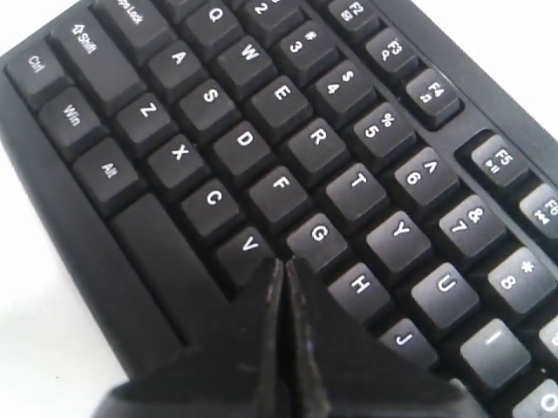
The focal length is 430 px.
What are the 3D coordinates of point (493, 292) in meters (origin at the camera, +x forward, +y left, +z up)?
(0.119, -0.059, -0.027)

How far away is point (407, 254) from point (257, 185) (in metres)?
0.049

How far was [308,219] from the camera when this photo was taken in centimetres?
12.9

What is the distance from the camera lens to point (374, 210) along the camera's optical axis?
0.421 feet

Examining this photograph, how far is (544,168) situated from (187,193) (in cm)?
10.8

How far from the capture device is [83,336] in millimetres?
143

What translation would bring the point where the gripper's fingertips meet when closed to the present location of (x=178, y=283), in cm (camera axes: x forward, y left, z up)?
(0.9, 3.2, 0.6)

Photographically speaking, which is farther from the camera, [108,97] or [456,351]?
[108,97]

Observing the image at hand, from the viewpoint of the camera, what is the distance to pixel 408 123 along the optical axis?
0.437 ft

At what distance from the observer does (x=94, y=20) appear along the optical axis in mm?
152

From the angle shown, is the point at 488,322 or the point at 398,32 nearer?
the point at 488,322

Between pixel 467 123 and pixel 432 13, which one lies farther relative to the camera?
pixel 432 13

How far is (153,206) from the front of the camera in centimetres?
13.5

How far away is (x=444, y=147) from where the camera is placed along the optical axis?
0.434 feet

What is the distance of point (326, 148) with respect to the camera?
133mm

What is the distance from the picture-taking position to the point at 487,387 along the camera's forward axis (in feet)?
0.373

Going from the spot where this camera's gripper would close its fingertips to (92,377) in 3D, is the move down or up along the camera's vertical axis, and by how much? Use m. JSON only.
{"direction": "down", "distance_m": 0.026}

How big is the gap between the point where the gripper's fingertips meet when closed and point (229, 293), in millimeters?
18

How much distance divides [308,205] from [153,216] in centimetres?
4.9

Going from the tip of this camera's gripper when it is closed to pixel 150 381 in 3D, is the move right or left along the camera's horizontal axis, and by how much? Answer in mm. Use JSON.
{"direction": "left", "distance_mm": 19}

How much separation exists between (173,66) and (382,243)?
8.9 cm

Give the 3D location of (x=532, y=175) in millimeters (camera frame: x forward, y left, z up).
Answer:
(127, -75, 5)

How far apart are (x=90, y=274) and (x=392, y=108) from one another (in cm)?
10.8

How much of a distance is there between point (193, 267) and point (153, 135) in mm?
45

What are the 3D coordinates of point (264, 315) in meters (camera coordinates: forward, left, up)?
(0.084, 0.003, -0.024)
